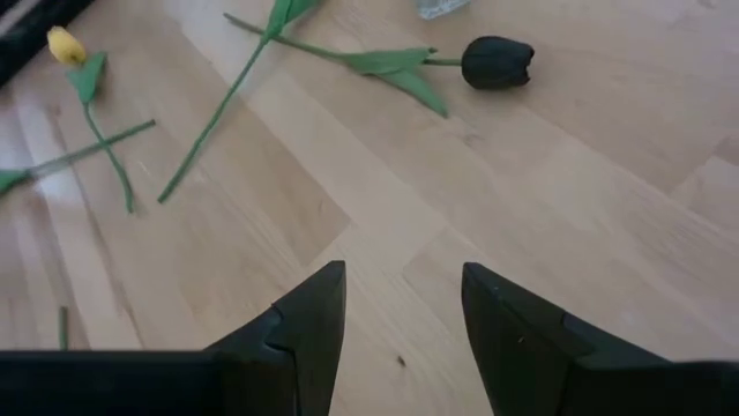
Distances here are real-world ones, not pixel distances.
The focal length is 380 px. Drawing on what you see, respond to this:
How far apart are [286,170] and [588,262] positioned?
222 millimetres

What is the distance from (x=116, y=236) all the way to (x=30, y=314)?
11.1 centimetres

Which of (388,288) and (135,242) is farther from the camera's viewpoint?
(135,242)

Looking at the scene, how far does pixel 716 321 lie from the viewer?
0.592ft

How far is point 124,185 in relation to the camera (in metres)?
0.366

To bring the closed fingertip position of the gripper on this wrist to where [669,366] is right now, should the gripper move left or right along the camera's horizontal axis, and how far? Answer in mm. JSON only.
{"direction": "right", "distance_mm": 23}

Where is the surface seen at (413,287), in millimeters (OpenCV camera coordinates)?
(27, 49, 237)

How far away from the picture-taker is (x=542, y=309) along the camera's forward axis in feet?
0.248

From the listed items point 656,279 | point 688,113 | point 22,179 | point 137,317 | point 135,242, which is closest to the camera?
point 656,279

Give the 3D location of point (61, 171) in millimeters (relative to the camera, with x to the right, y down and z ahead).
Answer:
(-347, -43, 414)

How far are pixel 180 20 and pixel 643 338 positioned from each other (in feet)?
1.742

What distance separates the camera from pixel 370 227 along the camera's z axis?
0.858 feet

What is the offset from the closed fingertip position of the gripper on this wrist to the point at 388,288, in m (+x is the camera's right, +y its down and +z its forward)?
(0.000, 0.032, 0.133)

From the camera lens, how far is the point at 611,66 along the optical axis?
0.243 metres

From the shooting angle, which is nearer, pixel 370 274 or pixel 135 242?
pixel 370 274

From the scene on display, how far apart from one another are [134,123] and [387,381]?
1.230 feet

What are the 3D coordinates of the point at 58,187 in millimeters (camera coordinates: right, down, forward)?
(-344, -25, 406)

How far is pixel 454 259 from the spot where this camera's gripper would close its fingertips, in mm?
132

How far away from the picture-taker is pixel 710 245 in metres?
0.192

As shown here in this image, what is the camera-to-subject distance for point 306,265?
0.267m

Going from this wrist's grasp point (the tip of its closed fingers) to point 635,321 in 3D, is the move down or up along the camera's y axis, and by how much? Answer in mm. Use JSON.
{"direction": "down", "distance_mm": 39}

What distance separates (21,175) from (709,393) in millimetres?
597

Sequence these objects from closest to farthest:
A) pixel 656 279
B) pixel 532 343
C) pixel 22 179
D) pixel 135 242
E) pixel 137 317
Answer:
pixel 532 343
pixel 656 279
pixel 137 317
pixel 135 242
pixel 22 179

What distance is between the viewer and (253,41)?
378mm

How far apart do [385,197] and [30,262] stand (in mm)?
378

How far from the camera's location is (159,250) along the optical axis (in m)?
0.321
